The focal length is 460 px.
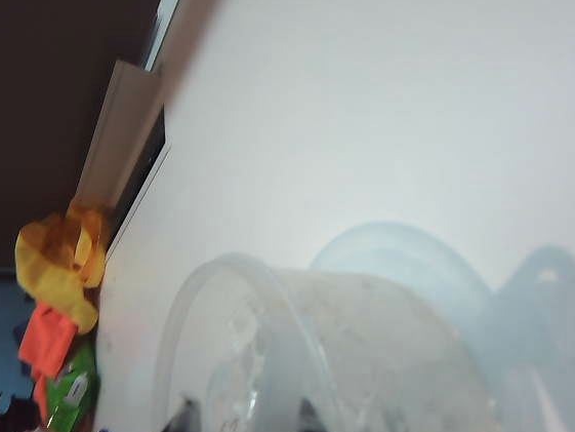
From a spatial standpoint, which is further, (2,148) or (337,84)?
(2,148)

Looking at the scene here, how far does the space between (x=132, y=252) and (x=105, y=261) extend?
0.605 feet

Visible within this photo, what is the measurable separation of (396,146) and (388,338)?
8.5 cm

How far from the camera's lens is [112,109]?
59.9cm

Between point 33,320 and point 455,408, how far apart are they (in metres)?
0.85

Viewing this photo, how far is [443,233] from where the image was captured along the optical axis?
0.18 m

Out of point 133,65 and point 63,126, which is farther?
point 63,126

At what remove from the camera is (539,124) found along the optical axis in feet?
0.49

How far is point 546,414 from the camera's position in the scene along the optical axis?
0.14m

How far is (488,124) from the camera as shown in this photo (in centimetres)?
16.6

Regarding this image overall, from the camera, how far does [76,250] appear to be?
0.81m

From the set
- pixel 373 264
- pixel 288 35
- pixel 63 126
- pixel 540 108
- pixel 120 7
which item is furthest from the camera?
pixel 63 126

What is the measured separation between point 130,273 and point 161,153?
189 millimetres

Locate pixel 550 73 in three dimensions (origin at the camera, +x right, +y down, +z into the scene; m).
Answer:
(0.084, -0.045, 0.148)

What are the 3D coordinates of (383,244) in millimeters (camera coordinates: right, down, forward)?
(43, 13, 208)

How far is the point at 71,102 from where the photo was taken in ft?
2.07

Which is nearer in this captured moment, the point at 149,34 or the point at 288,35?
the point at 288,35

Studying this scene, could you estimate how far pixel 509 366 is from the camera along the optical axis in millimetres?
151

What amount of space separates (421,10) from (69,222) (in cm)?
79.9

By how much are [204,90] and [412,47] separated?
26.9cm

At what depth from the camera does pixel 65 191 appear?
82.5 cm

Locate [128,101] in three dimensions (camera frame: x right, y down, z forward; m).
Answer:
(-0.198, -0.143, 0.589)

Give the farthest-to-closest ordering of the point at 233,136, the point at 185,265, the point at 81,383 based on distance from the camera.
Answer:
the point at 81,383
the point at 185,265
the point at 233,136
